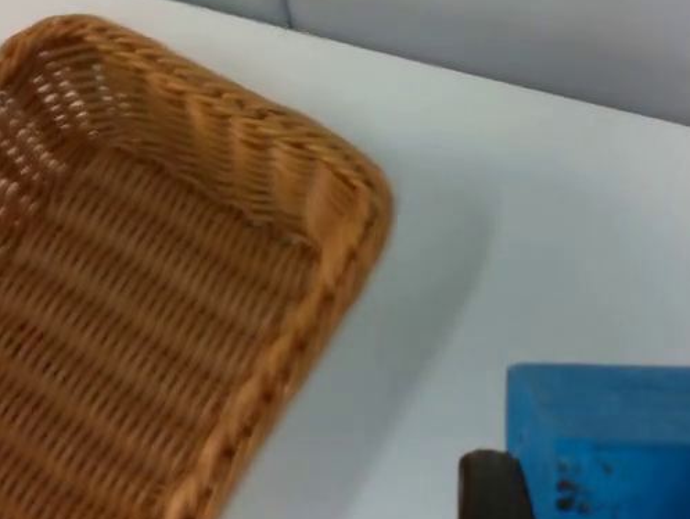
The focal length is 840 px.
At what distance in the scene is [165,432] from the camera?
14.37 inches

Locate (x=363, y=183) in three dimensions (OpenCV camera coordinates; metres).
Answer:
(0.008, -0.031, 0.344)

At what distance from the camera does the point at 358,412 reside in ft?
1.23

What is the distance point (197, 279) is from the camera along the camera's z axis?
0.39 meters

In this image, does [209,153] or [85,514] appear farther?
[209,153]

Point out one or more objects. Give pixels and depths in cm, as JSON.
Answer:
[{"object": "blue cube", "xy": [665, 480], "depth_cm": 8.8}, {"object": "basket", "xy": [114, 328], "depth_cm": 38.7}]

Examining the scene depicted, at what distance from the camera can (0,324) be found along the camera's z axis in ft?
1.28

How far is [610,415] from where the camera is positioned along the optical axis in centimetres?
9.9

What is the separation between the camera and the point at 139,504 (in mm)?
354

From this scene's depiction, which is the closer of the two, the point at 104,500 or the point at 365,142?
the point at 104,500

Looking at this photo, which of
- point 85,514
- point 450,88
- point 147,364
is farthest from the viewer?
point 450,88

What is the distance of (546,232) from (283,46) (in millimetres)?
171

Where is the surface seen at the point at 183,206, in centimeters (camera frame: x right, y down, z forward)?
(-7.7, -2.6, 41.0)

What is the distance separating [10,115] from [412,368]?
0.698ft

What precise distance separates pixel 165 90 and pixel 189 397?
0.14 meters

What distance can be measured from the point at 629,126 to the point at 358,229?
16.7 centimetres

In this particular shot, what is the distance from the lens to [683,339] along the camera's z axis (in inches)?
14.75

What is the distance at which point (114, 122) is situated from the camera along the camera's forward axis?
415 millimetres
